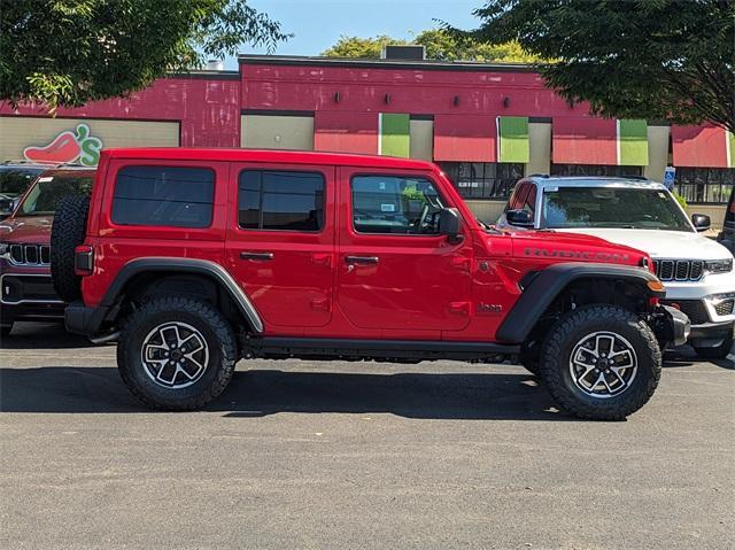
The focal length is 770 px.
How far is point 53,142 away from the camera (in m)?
28.2

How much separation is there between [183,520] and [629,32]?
10.1 meters

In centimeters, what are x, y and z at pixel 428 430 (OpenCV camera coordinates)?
(44, 111, 551)

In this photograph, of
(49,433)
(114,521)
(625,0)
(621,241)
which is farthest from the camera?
(625,0)

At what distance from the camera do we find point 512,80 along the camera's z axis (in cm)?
2873

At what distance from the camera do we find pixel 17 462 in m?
4.71

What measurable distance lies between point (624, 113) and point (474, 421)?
406 inches

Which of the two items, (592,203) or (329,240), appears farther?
(592,203)

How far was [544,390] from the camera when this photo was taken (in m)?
6.80

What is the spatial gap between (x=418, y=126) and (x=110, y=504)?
25.9 meters

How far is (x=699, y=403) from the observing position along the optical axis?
6.41 metres

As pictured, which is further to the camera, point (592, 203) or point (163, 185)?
point (592, 203)

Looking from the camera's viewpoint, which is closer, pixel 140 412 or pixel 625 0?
pixel 140 412

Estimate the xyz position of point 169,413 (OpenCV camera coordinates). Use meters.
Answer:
(-1.49, 1.05, 5.78)

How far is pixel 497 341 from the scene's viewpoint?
228 inches

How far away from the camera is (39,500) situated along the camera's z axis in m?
4.14

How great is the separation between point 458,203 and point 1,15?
6.65m

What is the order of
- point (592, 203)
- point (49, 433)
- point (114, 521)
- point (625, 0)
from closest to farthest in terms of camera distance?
point (114, 521) → point (49, 433) → point (592, 203) → point (625, 0)

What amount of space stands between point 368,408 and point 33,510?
274 cm

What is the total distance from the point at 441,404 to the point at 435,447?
3.80ft

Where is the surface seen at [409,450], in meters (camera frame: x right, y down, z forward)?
(0.27, 1.15, 5.03)

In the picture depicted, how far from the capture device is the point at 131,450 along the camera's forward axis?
16.2ft

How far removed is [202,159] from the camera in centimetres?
580
